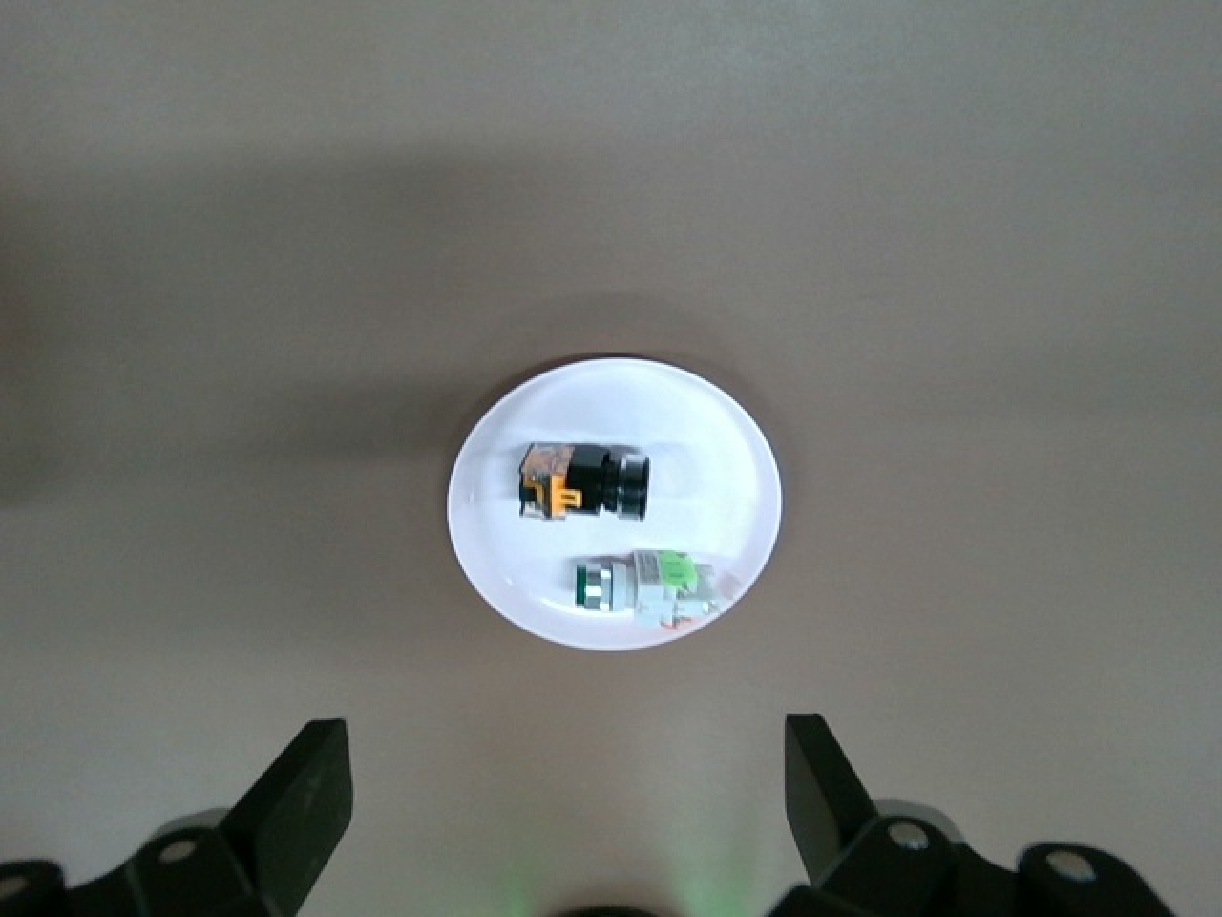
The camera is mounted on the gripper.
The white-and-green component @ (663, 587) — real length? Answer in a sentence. Based on the photo, the length of the white-and-green component @ (663, 587) is estimated at 8.0 centimeters.
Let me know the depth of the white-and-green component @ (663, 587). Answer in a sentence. The scene depth at the white-and-green component @ (663, 587) is 41.2 centimeters.
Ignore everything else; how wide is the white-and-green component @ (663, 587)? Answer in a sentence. From the image, the width of the white-and-green component @ (663, 587) is estimated at 4.1 centimeters.
